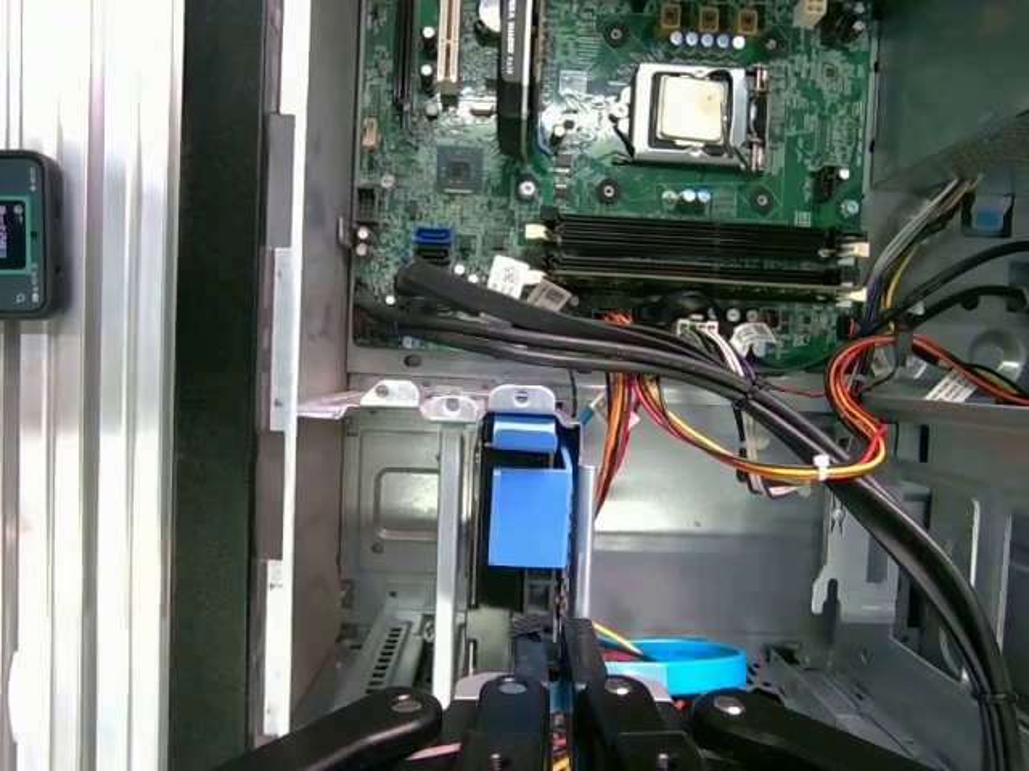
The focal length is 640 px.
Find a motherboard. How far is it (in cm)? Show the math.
Pixel: (645, 159)
Endpoints: (357, 167), (863, 184)
Apparent span = √((863 − 357)² + (184 − 167)²) = 506 px
True span ≈ 24.5 cm
Depth = focal length × true span ÷ apparent span = 640 × 24.5 ÷ 506 = 31.0 cm
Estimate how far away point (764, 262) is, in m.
0.306
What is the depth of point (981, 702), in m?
0.197
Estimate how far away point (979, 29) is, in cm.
24.8
